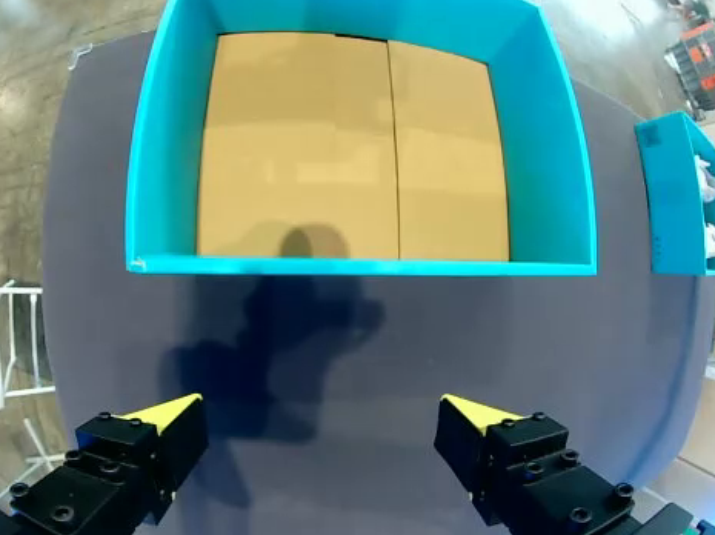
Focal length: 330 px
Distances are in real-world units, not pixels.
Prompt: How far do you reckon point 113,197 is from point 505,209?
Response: Estimated: 46.7 centimetres.

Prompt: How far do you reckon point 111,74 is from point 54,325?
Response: Estimated: 33.9 centimetres.

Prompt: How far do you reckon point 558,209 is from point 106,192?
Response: Estimated: 49.0 centimetres.

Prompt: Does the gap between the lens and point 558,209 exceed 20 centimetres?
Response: Yes

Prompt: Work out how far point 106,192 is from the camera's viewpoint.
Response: Estimated at 28.6 centimetres.

